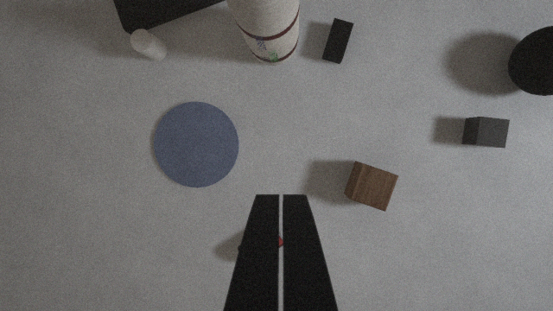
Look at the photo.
**Question:** Are your fingers closer to the block at [337, 41] or the bottle?
**Answer:** The bottle.

**Question:** How far is the coaster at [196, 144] from the end effector fingertips?
**Answer:** It's 290mm.

**Question:** Please report the left/right offset of the block at [371, 186] from the gripper.
**Answer:** That's 93mm right.

**Question:** How big is the sideways gap from the hand to the cube at [486, 131], and which way?
**Answer:** 210mm right or so.

**Question:** Compute the lateral displacement of the cylinder from the center of the fingertips.
**Answer:** Around 138mm left.

**Question:** tool tip to the ball, distance please
**Answer:** About 329mm.

